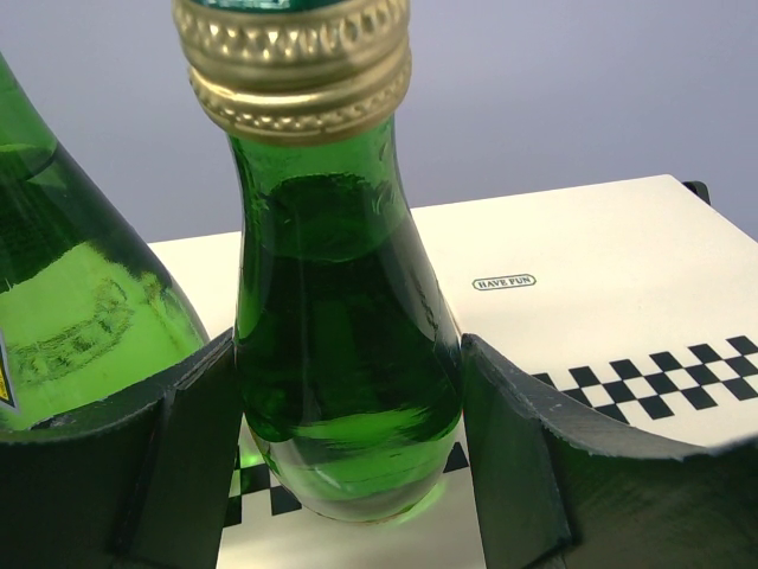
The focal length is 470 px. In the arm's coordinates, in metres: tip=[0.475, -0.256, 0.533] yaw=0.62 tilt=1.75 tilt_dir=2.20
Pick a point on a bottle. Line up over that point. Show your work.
Bottle: pixel (348, 346)
Where the gripper would land: (357, 470)
Gap right in the image ≈ -0.001 m
Gap up in the image ≈ -0.031 m (measured in the arm's xy plane; from this camera angle, the point appears above the landing spot)
Image right, in the arm's axes = (cos(yaw), sin(yaw)) = (cos(0.62), sin(0.62)) = (0.814, 0.581)
Image up, in the arm's axes = (-sin(yaw), cos(yaw)) = (-0.581, 0.814)
Move = gap right × image right + gap up × image up = -0.001 × (0.814, 0.581) + (-0.031) × (-0.581, 0.814) = (0.017, -0.026) m
Goal = tip + move = (0.475, -0.256) + (0.017, -0.026) = (0.492, -0.282) m
Distance to move = √(0.017² + (-0.026)²) = 0.031 m
Already lined up (within 0.02 m)? 0.031 ≥ 0.02, so no
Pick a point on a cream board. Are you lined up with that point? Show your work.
Cream board: pixel (637, 279)
Where the gripper would land: (357, 470)
Gap right in the image ≈ 0.171 m
Gap up in the image ≈ 0.125 m
Image right, in the arm's axes = (cos(yaw), sin(yaw)) = (cos(0.62), sin(0.62)) = (0.814, 0.581)
Image up, in the arm's axes = (-sin(yaw), cos(yaw)) = (-0.581, 0.814)
Move = gap right × image right + gap up × image up = 0.171 × (0.814, 0.581) + 0.125 × (-0.581, 0.814) = (0.067, 0.201) m
Goal = tip + move = (0.475, -0.256) + (0.067, 0.201) = (0.542, -0.055) m
Distance to move = √(0.067² + 0.201²) = 0.212 m
Lined up (within 0.02 m)? 0.212 ≥ 0.02, so no
